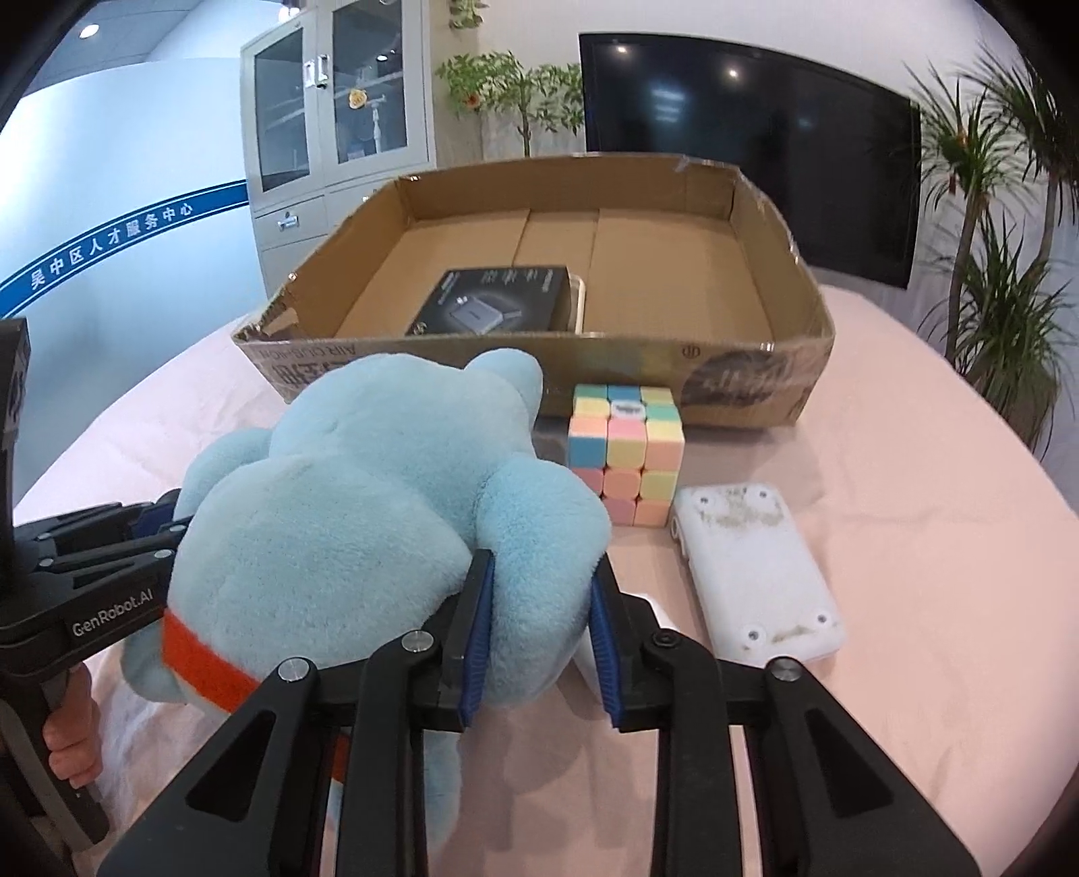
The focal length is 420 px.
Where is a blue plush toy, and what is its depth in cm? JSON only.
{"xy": [335, 525], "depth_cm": 9.7}
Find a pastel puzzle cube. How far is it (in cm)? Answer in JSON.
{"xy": [627, 442], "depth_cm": 19.7}
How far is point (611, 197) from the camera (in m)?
0.452
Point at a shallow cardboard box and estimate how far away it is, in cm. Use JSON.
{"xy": [702, 303], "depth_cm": 34.6}
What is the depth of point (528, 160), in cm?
42.6
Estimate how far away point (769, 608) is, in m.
0.148
